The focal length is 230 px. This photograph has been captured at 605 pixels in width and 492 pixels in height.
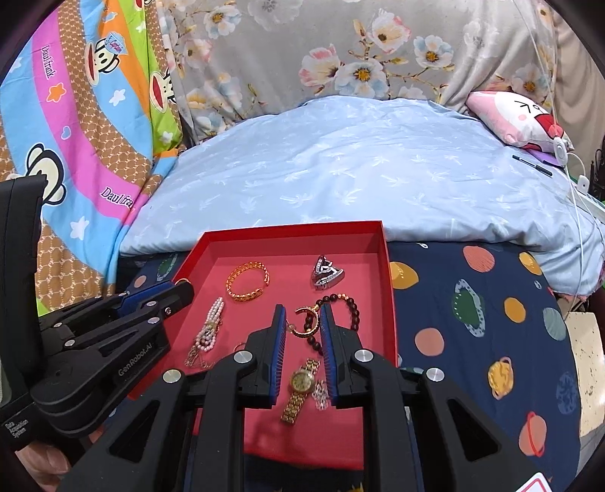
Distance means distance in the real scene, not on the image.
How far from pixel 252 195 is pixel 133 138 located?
0.53 meters

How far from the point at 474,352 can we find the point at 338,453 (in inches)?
6.05

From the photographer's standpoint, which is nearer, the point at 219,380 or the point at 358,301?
the point at 219,380

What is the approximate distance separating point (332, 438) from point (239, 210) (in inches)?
13.16

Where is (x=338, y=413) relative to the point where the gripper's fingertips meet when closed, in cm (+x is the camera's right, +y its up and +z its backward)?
(2.7, -9.5, -3.1)

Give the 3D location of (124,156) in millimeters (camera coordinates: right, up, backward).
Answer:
(-525, 288, -495)

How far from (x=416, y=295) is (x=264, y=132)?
778 mm

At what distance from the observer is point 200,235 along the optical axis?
33.5 centimetres

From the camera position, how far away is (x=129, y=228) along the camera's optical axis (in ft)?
1.38

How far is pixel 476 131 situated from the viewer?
565 millimetres

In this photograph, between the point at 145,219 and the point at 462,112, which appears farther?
the point at 462,112

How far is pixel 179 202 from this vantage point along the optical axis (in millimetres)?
446

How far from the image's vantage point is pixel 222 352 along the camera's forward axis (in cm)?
22.3

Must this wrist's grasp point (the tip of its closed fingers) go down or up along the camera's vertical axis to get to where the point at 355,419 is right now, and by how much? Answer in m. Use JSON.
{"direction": "down", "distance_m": 0.097}

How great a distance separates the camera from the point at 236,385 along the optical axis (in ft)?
0.21

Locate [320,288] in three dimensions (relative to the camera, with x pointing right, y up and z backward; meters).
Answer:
(0.019, -0.038, -0.261)

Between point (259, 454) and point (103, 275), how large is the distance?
426 millimetres

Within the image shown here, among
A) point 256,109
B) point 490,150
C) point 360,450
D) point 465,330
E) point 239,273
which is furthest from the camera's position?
point 256,109

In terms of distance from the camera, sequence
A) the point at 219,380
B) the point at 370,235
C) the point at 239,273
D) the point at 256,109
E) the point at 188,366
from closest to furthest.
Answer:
the point at 219,380, the point at 188,366, the point at 370,235, the point at 239,273, the point at 256,109

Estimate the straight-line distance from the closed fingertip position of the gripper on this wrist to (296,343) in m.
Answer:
0.10

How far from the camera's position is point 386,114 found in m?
0.70

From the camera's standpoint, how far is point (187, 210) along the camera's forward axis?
0.41m

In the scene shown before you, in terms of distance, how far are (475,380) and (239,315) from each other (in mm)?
257

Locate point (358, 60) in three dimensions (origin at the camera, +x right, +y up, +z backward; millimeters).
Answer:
(214, 763, -669)

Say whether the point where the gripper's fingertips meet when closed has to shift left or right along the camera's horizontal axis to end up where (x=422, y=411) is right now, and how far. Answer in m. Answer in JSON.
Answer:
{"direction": "right", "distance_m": 0.036}

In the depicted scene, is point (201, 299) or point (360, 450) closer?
point (360, 450)

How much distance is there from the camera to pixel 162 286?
0.17 metres
